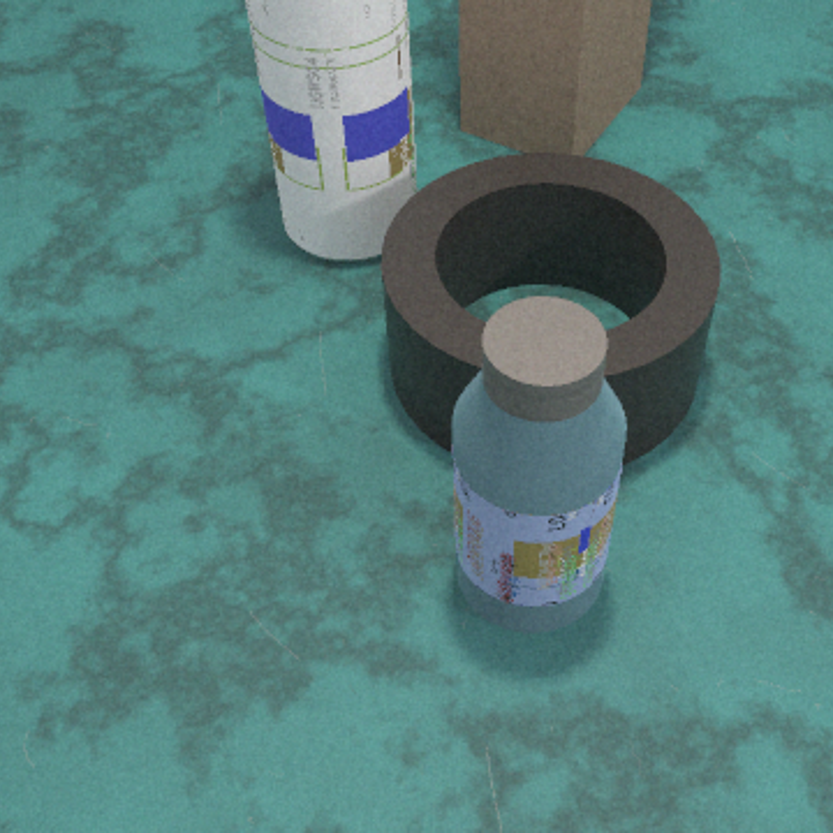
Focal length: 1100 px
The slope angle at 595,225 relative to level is 90 degrees.
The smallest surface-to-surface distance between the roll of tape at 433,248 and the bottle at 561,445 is 1.2 cm.
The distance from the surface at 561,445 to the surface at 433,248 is 11.9 cm.
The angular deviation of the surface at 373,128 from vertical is 0 degrees.
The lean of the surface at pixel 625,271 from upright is 0 degrees.
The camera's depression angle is 49 degrees.
